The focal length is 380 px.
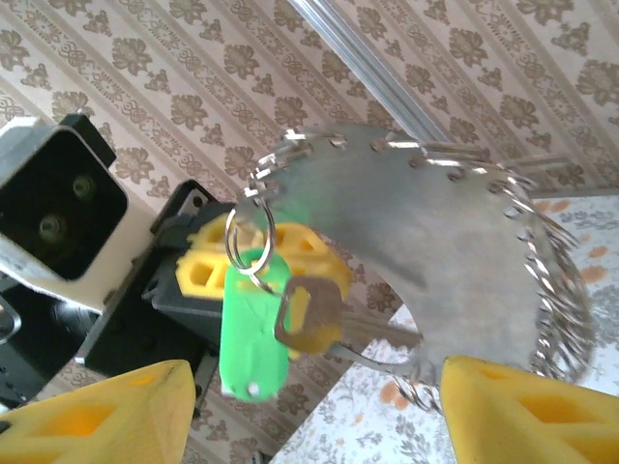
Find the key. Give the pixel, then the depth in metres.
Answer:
[309, 324], 0.123 metres

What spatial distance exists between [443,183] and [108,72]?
2.476 ft

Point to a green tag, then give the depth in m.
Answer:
(250, 333), 0.121 m

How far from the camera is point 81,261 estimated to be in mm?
136

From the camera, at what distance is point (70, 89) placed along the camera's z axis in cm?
65.6

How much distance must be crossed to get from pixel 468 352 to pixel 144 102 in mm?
715

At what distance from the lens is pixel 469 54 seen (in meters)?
0.59

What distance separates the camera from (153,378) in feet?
0.26

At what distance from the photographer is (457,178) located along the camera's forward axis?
87 mm

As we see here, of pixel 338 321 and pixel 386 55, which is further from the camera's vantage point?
pixel 386 55

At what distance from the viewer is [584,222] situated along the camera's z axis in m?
0.55

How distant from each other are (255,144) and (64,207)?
2.091ft

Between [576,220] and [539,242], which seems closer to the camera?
[539,242]

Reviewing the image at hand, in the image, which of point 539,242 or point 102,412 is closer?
point 102,412

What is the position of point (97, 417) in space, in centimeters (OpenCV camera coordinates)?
(-4.1, 3.5, 7.1)

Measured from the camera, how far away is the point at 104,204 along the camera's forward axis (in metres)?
0.14

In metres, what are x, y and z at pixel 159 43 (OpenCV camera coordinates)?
(-0.282, -0.345, 0.688)

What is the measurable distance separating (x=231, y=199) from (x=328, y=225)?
2.124ft

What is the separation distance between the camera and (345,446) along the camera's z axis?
59.0 cm
